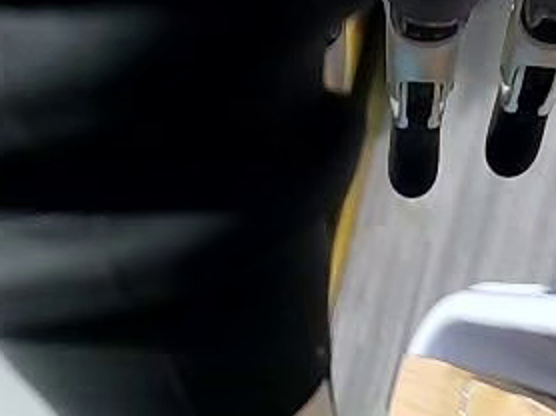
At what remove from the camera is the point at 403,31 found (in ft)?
0.411

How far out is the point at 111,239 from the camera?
0.187ft

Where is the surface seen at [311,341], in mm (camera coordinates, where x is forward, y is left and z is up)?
(68, -4, -15)

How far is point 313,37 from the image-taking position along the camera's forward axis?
0.056 m

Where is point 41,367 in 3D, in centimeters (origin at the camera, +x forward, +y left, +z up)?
(6.4, 2.4, -1.6)

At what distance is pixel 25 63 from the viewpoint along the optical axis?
51 millimetres

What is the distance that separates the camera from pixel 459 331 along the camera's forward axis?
1.084ft

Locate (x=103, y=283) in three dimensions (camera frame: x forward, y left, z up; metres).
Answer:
(0.058, 0.016, -0.007)

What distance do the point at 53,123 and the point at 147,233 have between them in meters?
0.012

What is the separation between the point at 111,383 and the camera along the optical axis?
63 mm

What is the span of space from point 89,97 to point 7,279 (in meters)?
0.020

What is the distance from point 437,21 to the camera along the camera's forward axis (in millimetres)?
116

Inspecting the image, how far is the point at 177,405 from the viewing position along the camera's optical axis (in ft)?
0.211

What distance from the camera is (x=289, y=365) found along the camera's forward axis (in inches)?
2.61
